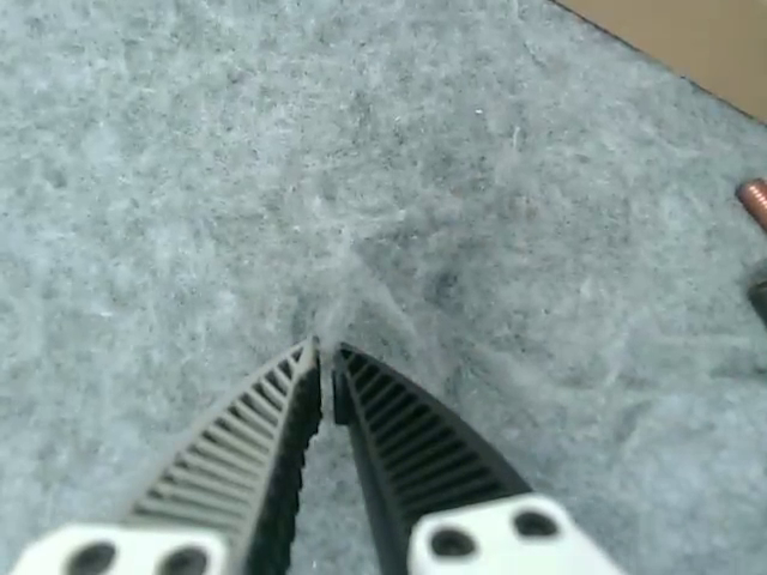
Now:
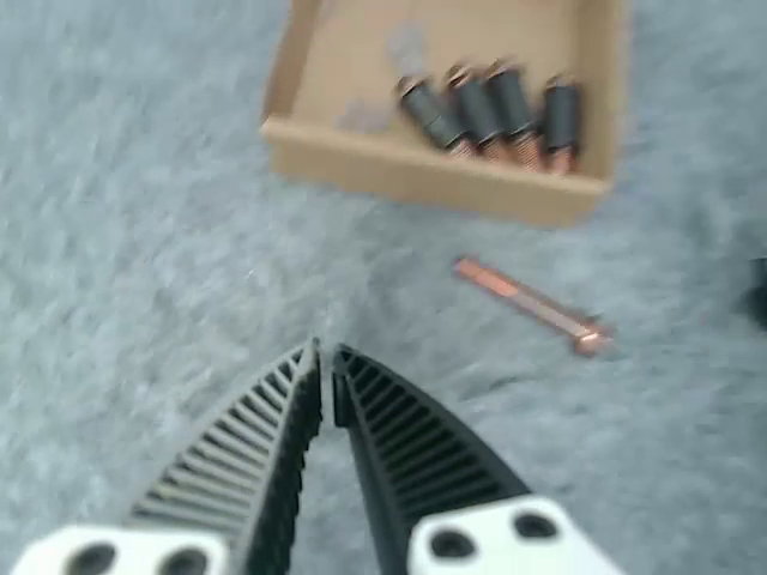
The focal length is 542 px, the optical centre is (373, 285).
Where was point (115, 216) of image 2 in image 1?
out of view
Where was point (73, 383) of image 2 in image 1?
[221, 177]
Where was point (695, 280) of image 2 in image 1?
out of view
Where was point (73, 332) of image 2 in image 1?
[238, 111]
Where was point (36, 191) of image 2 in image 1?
out of view
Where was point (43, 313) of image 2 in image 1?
[207, 70]
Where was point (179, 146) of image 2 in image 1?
out of view
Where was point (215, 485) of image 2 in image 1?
on the gripper
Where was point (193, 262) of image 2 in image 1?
[414, 80]
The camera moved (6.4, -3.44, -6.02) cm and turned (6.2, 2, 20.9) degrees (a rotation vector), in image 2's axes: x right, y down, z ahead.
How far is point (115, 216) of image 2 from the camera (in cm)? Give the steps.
Match in image 1: out of view, so can't triangulate
Depth by eye ≈ 23.6 cm
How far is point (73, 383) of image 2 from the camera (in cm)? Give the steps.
Match in image 1: (221, 177)
Lens distortion: small
Without the rotation = (221, 177) rotated by (-6.2, -2, -20.9) degrees = (184, 299)
Disparity in x = 184 - 73 = 111 px
Pixels from centre = 184 - 373 = -189 px
Depth = (focal length * move right - pixels from centre * move ahead) / disparity = (542 * 6.4 - (-189) * (-6.02)) / 111 = (3468.8 - 1137.78) / 111 = 2331.02 / 111 = 21.0 cm
